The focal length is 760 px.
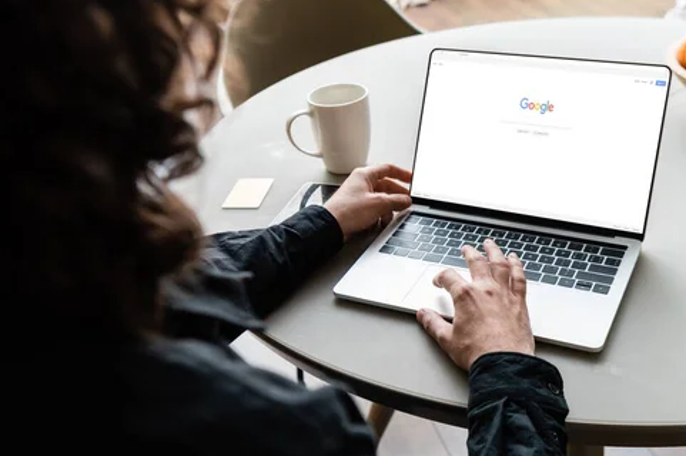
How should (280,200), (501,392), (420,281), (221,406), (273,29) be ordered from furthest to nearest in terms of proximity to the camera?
1. (273,29)
2. (280,200)
3. (420,281)
4. (501,392)
5. (221,406)

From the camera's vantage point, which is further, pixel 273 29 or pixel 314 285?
pixel 273 29

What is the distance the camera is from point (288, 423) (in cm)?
49

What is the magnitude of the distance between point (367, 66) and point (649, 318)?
2.79ft

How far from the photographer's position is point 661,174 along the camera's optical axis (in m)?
1.07

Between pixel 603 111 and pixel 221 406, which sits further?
pixel 603 111

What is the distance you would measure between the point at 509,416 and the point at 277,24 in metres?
1.36

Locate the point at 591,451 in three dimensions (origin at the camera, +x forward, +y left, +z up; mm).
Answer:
(997, -331, -298)

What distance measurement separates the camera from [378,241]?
3.28ft

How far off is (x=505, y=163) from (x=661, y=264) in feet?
0.77

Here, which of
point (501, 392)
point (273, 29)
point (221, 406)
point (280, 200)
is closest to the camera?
point (221, 406)

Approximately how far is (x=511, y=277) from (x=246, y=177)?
1.62 ft

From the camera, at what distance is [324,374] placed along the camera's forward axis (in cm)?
84

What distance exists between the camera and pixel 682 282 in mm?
866

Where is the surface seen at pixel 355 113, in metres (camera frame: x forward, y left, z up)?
(1.11, -0.02, 0.17)

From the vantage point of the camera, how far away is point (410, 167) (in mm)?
1159

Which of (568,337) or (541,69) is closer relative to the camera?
(568,337)

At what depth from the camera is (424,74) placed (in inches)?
56.8

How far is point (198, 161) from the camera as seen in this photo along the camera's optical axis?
1.83ft

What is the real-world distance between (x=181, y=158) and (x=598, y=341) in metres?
0.49

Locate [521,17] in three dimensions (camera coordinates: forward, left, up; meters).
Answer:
(4.02, -0.95, 1.12)

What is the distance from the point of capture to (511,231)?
983 millimetres

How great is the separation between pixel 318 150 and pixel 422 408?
541 mm
